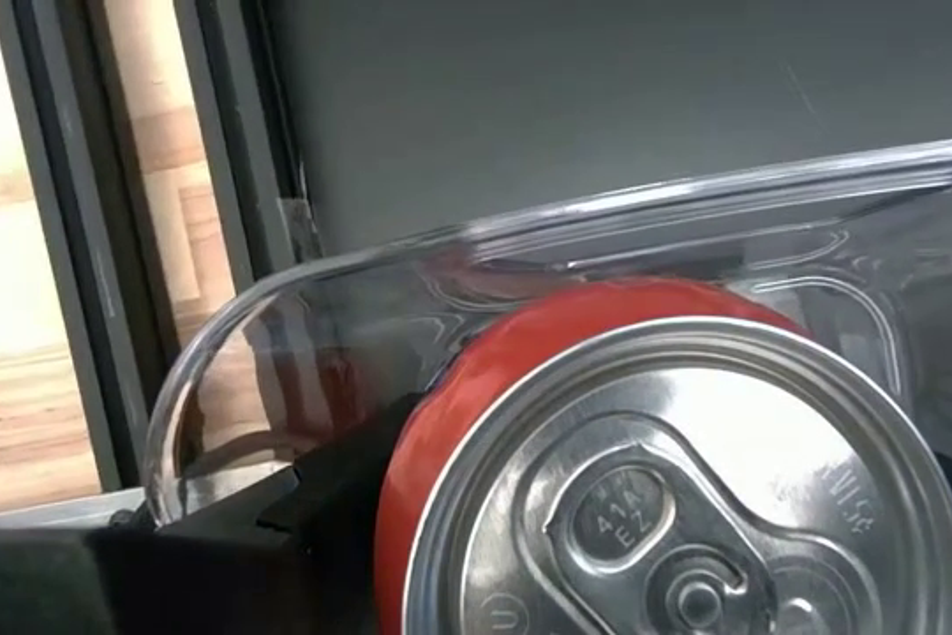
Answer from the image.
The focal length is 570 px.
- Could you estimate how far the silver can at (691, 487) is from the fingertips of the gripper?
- Around 1.6 inches, I'd say.
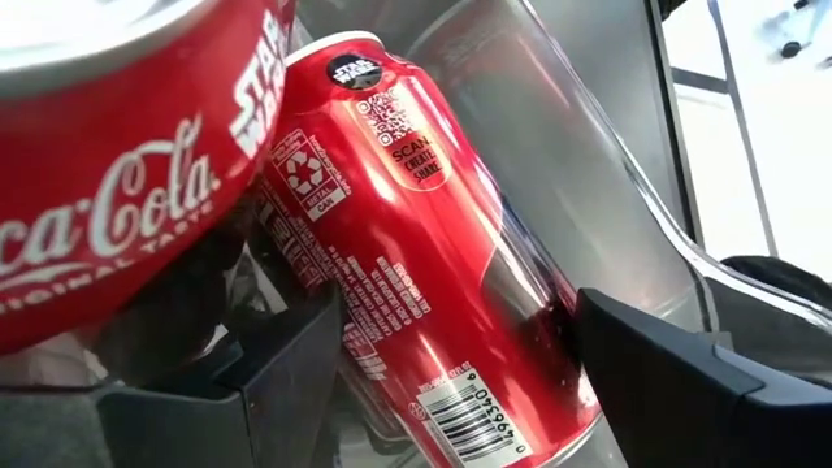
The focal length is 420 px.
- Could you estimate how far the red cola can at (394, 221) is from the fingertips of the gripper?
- Around 1.2 inches, I'd say.
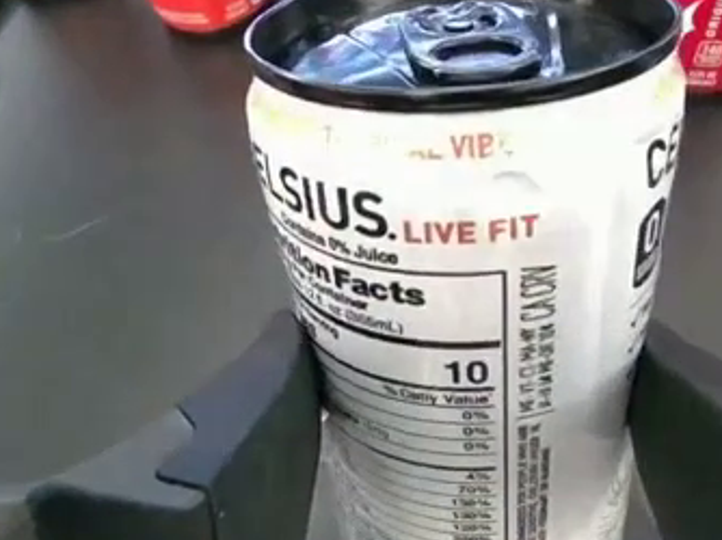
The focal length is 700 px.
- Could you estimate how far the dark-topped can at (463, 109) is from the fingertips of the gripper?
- Around 2.1 inches, I'd say.
